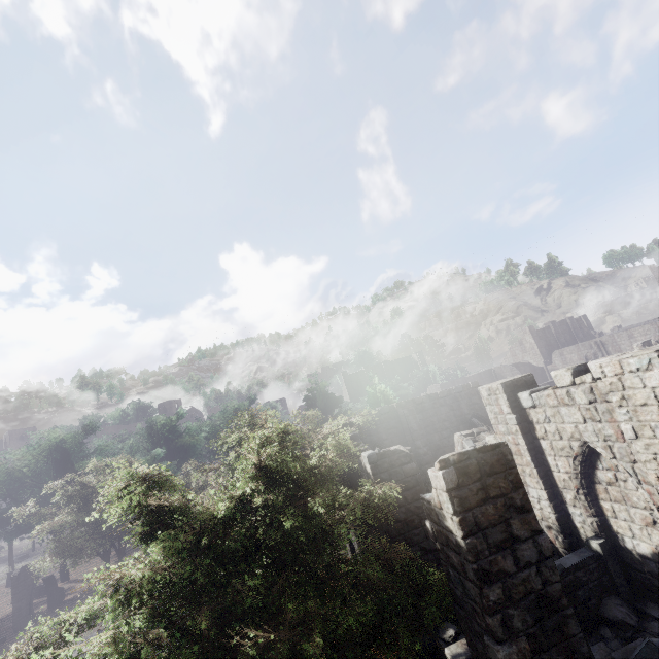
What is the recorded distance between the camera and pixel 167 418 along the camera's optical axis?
143ft

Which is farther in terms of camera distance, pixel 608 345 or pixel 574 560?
pixel 608 345

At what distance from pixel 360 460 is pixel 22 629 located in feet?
89.7

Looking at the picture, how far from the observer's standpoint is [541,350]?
5459 centimetres

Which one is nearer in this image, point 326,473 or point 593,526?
point 326,473

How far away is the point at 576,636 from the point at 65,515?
2443cm

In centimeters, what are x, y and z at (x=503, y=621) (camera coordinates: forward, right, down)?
(465, 245, 412)

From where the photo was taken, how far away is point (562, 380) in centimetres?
884

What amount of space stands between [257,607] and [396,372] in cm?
6891

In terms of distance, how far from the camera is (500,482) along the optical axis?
17.1 ft

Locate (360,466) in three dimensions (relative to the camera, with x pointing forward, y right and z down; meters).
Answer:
(10.42, 0.99, 4.35)

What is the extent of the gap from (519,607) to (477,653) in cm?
139

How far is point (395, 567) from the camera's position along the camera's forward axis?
5812mm

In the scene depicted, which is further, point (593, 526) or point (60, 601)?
point (60, 601)

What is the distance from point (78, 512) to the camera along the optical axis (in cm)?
2073

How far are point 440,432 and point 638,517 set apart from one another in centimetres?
1258

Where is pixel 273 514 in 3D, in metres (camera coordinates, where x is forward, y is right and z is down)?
(5.85, -1.00, 3.28)

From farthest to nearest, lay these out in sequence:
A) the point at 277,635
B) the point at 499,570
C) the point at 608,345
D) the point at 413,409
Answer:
1. the point at 608,345
2. the point at 413,409
3. the point at 499,570
4. the point at 277,635

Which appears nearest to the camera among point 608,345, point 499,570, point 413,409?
point 499,570

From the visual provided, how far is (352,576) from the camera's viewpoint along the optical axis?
18.7ft

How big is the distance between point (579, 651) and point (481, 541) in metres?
1.93

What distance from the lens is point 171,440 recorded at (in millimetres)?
42969

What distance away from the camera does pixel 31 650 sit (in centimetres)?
551
